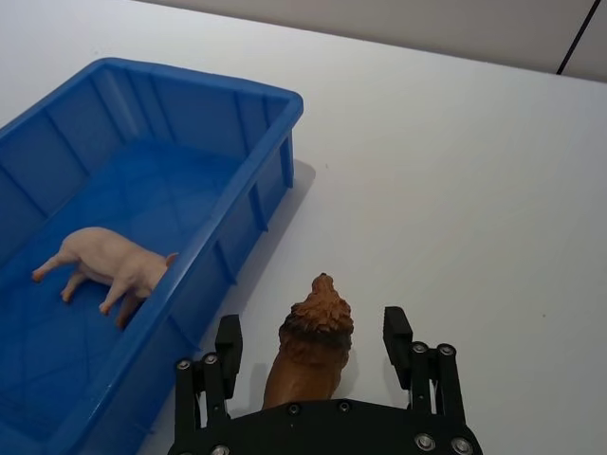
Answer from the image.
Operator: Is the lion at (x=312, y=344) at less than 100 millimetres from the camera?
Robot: no
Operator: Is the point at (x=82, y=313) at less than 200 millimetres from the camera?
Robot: no
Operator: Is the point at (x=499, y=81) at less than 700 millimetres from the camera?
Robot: yes
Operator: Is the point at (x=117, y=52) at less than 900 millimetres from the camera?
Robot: yes
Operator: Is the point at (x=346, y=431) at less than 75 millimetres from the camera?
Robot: no
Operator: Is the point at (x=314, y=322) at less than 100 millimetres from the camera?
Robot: no
